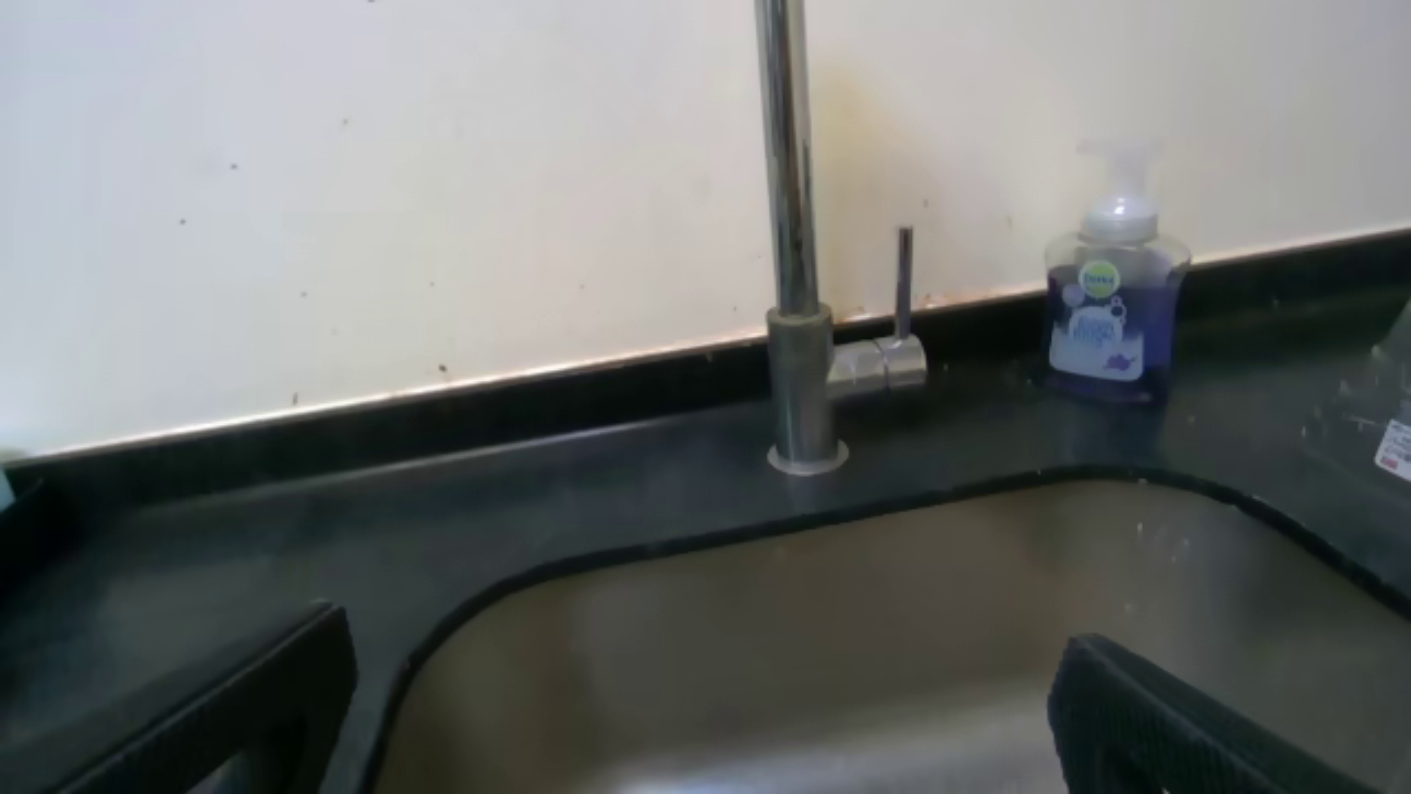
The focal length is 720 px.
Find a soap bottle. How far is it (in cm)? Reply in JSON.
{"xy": [1118, 265], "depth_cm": 45.5}
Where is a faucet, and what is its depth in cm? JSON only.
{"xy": [821, 373], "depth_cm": 42.1}
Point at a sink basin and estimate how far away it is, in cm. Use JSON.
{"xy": [821, 660], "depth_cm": 44.6}
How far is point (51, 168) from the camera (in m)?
0.419
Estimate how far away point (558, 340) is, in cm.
50.3
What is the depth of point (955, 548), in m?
0.427
